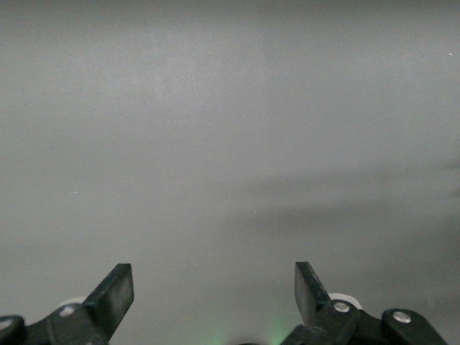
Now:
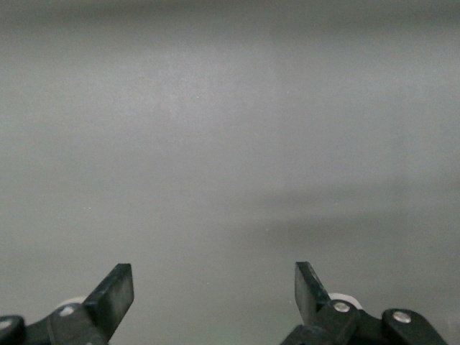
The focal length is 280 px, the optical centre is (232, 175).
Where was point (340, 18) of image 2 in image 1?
out of view
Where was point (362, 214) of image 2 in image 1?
[349, 196]
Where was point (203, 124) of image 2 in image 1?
[190, 106]
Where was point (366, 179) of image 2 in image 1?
[353, 161]
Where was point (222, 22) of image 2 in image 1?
out of view
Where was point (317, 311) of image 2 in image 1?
on the gripper
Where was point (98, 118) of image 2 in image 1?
[81, 99]
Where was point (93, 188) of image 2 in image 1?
[77, 172]
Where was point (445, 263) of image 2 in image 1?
[428, 242]
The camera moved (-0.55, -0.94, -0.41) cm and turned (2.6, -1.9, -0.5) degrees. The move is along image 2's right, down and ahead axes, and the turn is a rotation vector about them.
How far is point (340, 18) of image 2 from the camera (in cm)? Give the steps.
Match in image 1: out of view, so can't triangulate
Depth by eye ~ 53.8 cm
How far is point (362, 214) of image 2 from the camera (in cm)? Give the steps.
Match in image 1: (349, 196)
Lens distortion: small
Corrected for the turn = (349, 196) rotated by (-2.6, 1.9, 0.5) degrees = (360, 210)
Parallax in y = 210 - 214 = -4 px, too small to triangulate
Depth by eye ~ 59.8 cm
